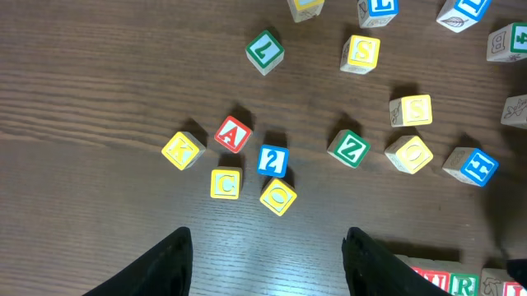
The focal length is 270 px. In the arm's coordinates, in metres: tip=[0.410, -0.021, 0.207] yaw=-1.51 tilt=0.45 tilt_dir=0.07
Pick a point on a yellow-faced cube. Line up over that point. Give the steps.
Yellow-faced cube: pixel (278, 196)
Spot straight below the gripper: (264, 176)
Gap right in the picture ≈ 0.015 m
Gap up in the picture ≈ -0.018 m
Picture right, in the arm's axes = (cos(yaw), sin(yaw)) = (cos(-1.51), sin(-1.51)) = (0.061, -0.998)
Picture up, in the arm's axes = (-sin(yaw), cos(yaw)) = (0.998, 0.061)
Move = gap right * picture right + gap up * picture up = 0.015 * (0.061, -0.998) + (-0.018) * (0.998, 0.061) = (-0.017, -0.016) m
Target = tip + move = (0.410, -0.021) + (-0.017, -0.016) = (0.393, -0.037) m
Length of the move = sqrt((-0.017)^2 + (-0.016)^2) = 0.023 m
Lined up to begin with (within 0.02 m)? 0.023 >= 0.02, so no
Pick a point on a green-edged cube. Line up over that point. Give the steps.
Green-edged cube: pixel (464, 282)
Spot straight below the gripper: (264, 176)
Gap right in the picture ≈ 0.212 m
Gap up in the picture ≈ -0.107 m
Picture right, in the arm's axes = (cos(yaw), sin(yaw)) = (cos(-1.51), sin(-1.51)) = (0.061, -0.998)
Picture up, in the arm's axes = (-sin(yaw), cos(yaw)) = (0.998, 0.061)
Move = gap right * picture right + gap up * picture up = 0.212 * (0.061, -0.998) + (-0.107) * (0.998, 0.061) = (-0.094, -0.218) m
Target = tip + move = (0.410, -0.021) + (-0.094, -0.218) = (0.316, -0.239) m
Length of the move = sqrt((-0.094)^2 + (-0.218)^2) = 0.237 m
Lined up to begin with (within 0.02 m)? 0.237 >= 0.02, so no
